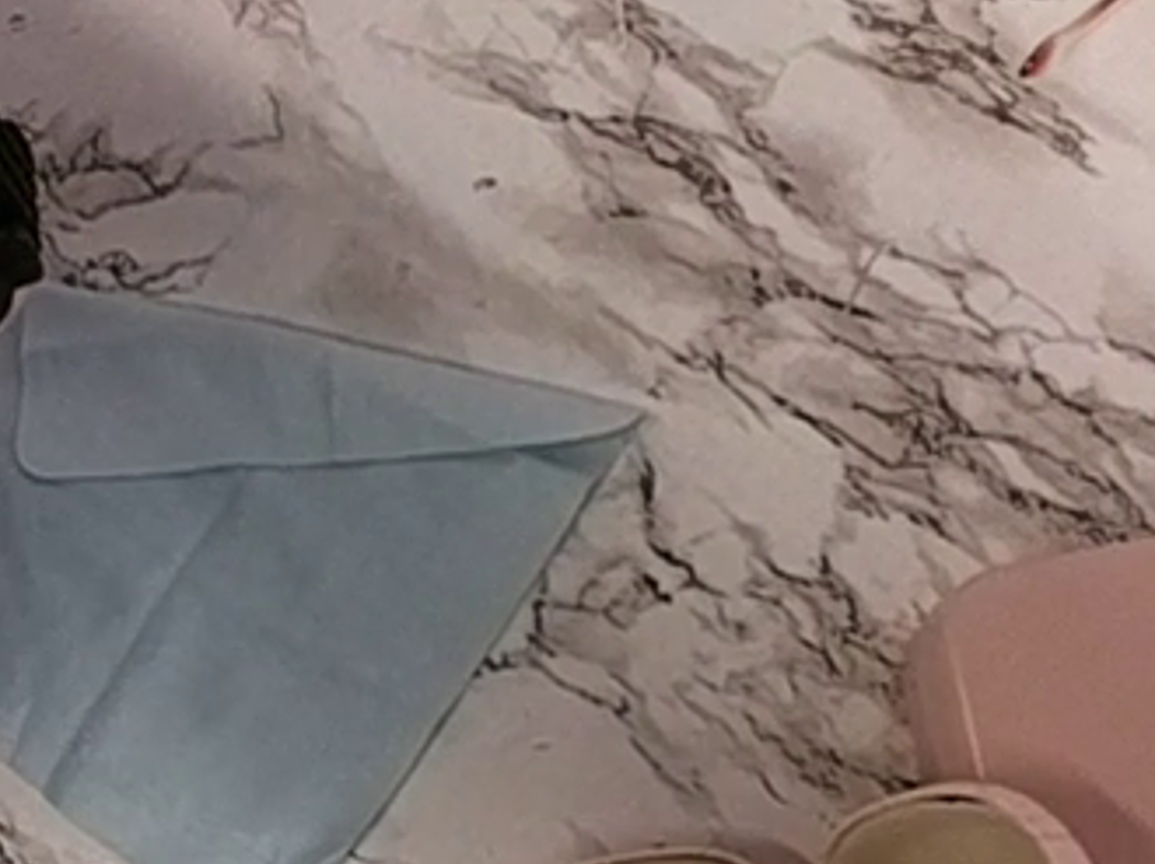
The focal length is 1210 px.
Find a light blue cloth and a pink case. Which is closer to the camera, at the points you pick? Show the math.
Light blue cloth: at (201, 557), depth ≈ 23.8 cm
Pink case: at (1111, 687), depth ≈ 18.5 cm
Depths: 18.5 < 23.8
Closer to the camera: pink case
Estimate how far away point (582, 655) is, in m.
0.23
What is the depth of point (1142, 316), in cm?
24.2
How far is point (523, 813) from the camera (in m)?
0.22
